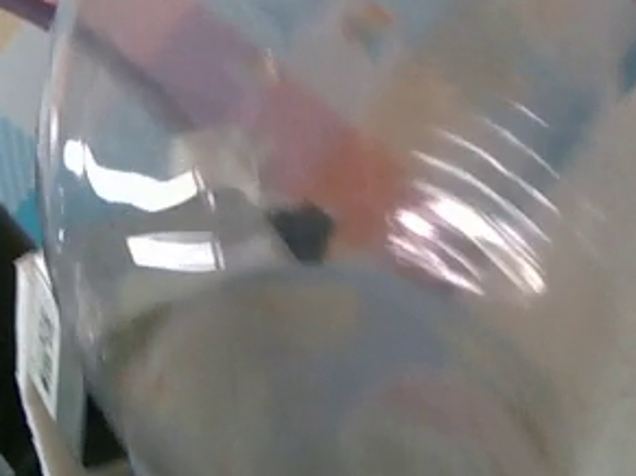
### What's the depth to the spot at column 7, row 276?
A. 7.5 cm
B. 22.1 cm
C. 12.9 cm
B.

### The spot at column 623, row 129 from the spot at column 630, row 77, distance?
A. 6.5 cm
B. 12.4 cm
B.

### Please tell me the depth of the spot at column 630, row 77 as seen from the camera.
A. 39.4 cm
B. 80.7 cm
B.

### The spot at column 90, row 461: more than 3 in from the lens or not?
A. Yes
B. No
A.

